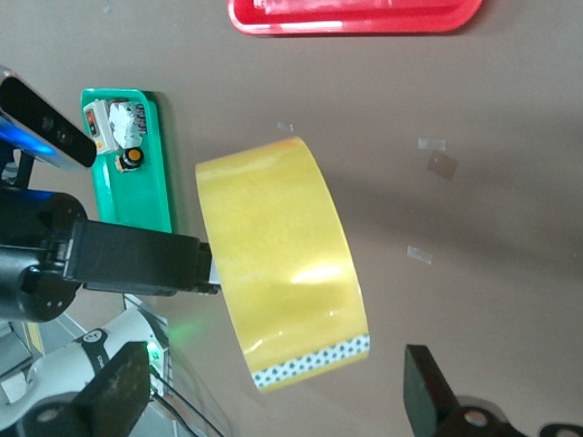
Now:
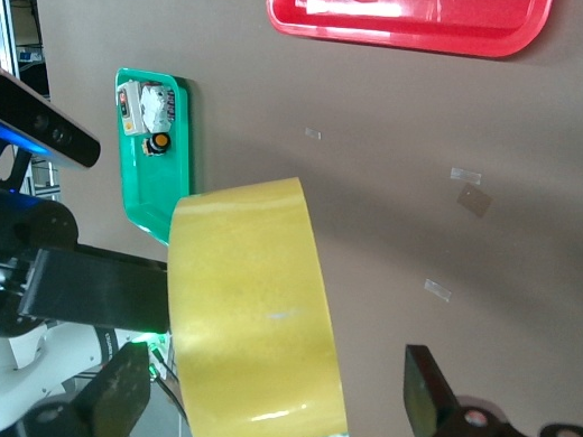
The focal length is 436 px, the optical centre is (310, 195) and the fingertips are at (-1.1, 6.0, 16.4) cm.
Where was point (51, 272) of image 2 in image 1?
[88, 239]
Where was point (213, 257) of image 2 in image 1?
[241, 209]
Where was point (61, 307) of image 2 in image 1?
[101, 269]
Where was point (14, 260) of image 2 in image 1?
[44, 242]
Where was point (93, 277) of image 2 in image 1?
[125, 242]
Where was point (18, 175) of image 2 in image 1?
[23, 177]
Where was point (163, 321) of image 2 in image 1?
[191, 278]
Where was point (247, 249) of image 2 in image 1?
[269, 200]
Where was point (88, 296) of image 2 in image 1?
[123, 260]
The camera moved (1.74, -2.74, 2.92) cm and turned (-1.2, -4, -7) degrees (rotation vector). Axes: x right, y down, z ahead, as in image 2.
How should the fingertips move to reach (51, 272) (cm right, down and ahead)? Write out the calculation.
Match in image 1: (88, 239)
Lens distortion: small
Without the rotation = (88, 239) rotated by (1.2, 4, 7) degrees = (122, 204)
Disparity in x = 122 - 51 = 71 px
Pixels from centre = 122 - 310 = -188 px
Depth = (focal length × move right - pixels from centre × move ahead) / disparity = (436 × 1.74 - (-188) × 2.92) / 71 = (758.64 - (-548.96)) / 71 = 1307.6 / 71 = 18.4 cm
Right of the camera = (x - centre x) × depth / focal length = (51 - 310) × 18.4 / 436 = -10.9 cm
Down from the camera = (y - centre y) × depth / focal length = (272 - 195) × 18.4 / 436 = 3.2 cm
From the fingertips = (right, down, depth) - fingertips = (-10.9, 3.2, 18.4) - (-1.1, 6.0, 16.4) = (-9.8, -2.8, 2.0) cm
Between the fingers? no
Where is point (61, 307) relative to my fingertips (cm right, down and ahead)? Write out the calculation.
Match in image 1: (101, 269)
Lens distortion: small
Without the rotation = (101, 269) rotated by (1.2, 4, 7) degrees = (131, 234)
Disparity in y = 234 - 307 = -73 px
Pixels from centre = 234 - 195 = 39 px
Depth = (focal length × move down - pixels from centre × move ahead) / disparity = (436 × (-2.74) - 39 × 2.92) / (-73) = (-1194.64 - 113.88) / (-73) = -1308.52 / (-73) = 17.9 cm
Right of the camera = (x - centre x) × depth / focal length = (61 - 310) × 17.9 / 436 = -10.2 cm
Down from the camera = (y - centre y) × depth / focal length = (307 - 195) × 17.9 / 436 = 4.6 cm
From the fingertips = (right, down, depth) - fingertips = (-10.2, 4.6, 17.9) - (-1.1, 6.0, 16.4) = (-9.1, -1.4, 1.5) cm
Between the fingers? no
